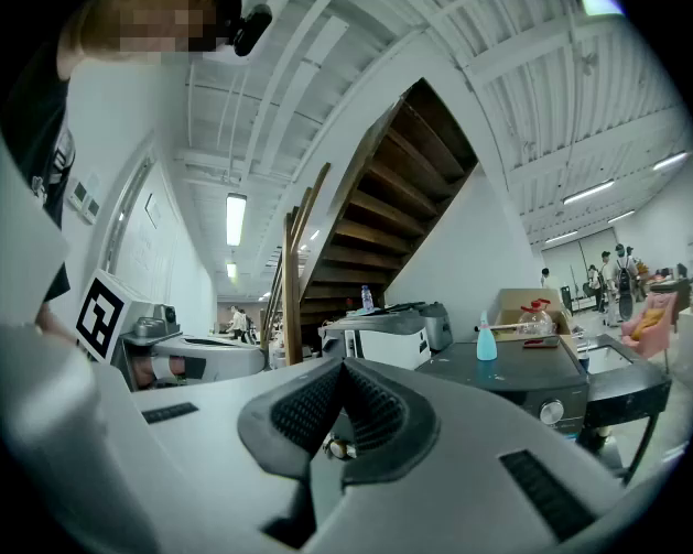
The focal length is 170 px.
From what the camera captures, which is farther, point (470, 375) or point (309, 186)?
point (309, 186)

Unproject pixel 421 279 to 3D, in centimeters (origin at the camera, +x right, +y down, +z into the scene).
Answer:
(96.1, 3.1, 201.7)

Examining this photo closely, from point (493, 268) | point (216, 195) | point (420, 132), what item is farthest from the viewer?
point (216, 195)

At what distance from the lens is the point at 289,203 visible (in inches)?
71.35

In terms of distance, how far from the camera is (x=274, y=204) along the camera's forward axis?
2.05 metres

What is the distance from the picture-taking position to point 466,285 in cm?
160.5

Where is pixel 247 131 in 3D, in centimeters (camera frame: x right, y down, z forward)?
(-75.9, -110.2, 89.5)

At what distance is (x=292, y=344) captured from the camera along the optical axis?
1.61 meters

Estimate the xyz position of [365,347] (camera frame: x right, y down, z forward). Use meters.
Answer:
(0.106, 0.402, 0.901)

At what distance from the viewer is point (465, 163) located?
57.56 inches

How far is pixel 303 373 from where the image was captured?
8.3 cm

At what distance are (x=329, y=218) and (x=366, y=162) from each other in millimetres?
527

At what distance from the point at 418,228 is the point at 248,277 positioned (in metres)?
4.41

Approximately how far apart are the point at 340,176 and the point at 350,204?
1.346 ft

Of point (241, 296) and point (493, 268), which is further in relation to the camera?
point (241, 296)

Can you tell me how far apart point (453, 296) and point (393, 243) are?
928 mm

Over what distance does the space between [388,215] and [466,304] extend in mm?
1297

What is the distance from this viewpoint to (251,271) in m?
4.21

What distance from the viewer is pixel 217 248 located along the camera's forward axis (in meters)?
2.83

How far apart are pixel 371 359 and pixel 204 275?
3.76 meters

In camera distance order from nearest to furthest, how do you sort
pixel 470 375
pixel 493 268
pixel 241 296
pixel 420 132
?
pixel 470 375 < pixel 420 132 < pixel 493 268 < pixel 241 296

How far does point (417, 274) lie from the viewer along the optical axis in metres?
2.06

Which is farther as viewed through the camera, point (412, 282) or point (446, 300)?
point (412, 282)
